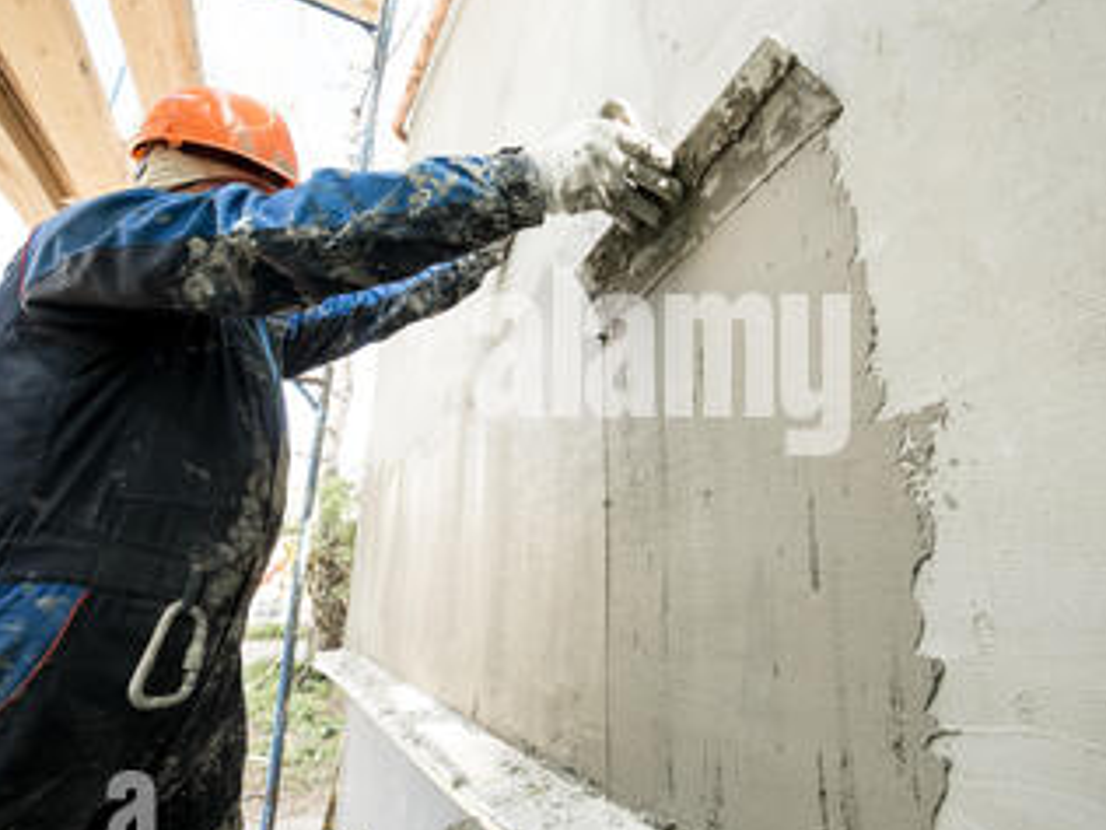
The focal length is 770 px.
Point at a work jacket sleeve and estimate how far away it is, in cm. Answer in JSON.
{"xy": [274, 239], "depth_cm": 80.0}
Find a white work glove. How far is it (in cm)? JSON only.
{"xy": [607, 169], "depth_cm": 84.8}
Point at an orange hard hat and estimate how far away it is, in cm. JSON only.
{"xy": [222, 131], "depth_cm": 108.7}
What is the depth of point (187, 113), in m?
1.088
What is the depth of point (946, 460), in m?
0.573
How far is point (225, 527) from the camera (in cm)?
94.4
